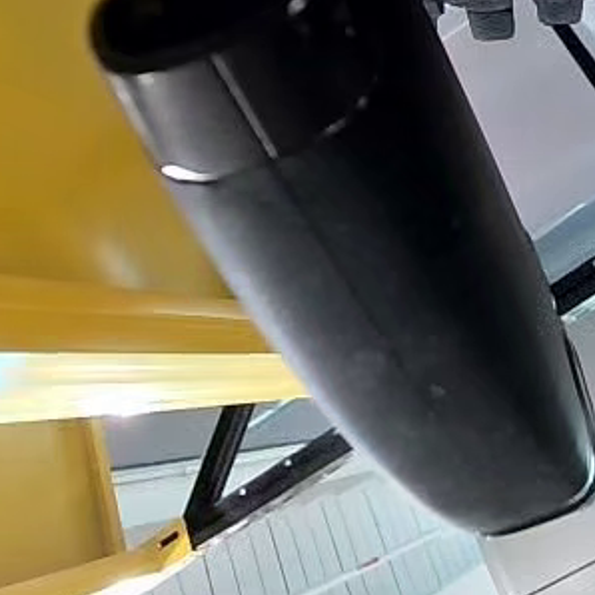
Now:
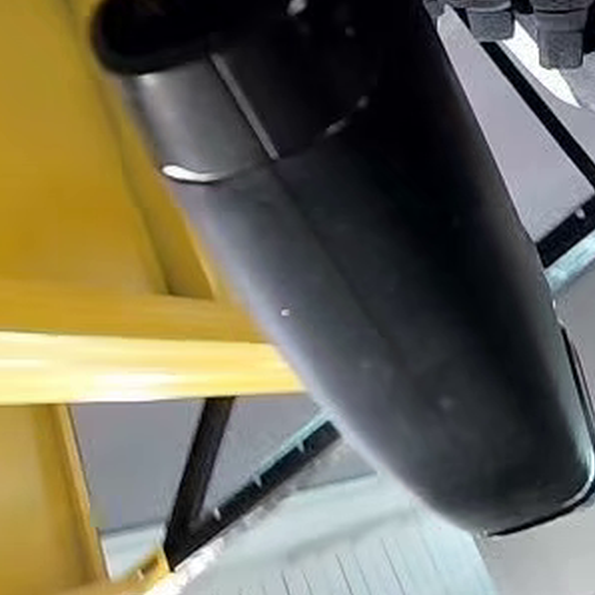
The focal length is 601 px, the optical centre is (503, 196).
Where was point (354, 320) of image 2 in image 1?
on the gripper
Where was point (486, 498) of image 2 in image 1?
on the gripper
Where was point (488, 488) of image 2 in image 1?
on the gripper
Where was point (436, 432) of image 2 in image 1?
on the gripper
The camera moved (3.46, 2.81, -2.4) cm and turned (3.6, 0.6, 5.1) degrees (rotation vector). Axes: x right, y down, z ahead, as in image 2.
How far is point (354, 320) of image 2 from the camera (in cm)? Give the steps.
Match in image 1: it moves with the camera, so can't triangulate
Estimated depth ≈ 6.3 cm
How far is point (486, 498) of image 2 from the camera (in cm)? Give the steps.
Match in image 1: it moves with the camera, so can't triangulate
Estimated depth ≈ 8.0 cm
